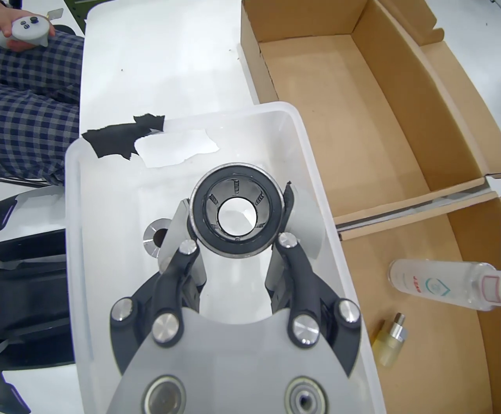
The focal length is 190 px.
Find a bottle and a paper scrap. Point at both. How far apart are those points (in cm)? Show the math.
Bottle: pixel (438, 285), depth ≈ 15.4 cm
Paper scrap: pixel (175, 146), depth ≈ 17.8 cm
Gap across the image ≈ 27.7 cm
Depth gap = 17.8 - 15.4 = 2.4 cm
Distance = √(gap across the image² + depth gap²) = √(27.7² + 2.4²) = 27.8 cm
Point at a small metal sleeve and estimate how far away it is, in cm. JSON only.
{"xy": [156, 237], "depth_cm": 17.9}
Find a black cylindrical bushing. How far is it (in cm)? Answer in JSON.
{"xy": [237, 215], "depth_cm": 23.2}
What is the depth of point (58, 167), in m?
0.368
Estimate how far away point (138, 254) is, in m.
0.218
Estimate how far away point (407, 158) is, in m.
0.252
